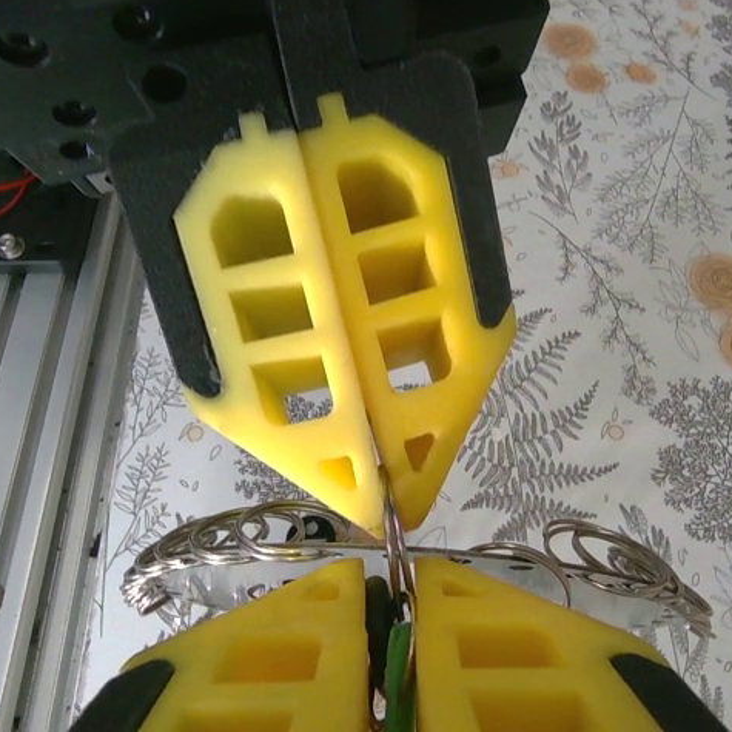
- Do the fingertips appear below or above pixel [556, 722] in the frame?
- The fingertips appear above pixel [556, 722] in the frame.
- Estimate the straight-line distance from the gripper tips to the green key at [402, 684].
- Looks like 2.1 cm.
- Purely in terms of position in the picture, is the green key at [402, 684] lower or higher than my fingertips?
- In the picture, the green key at [402, 684] appears lower than the fingertips.
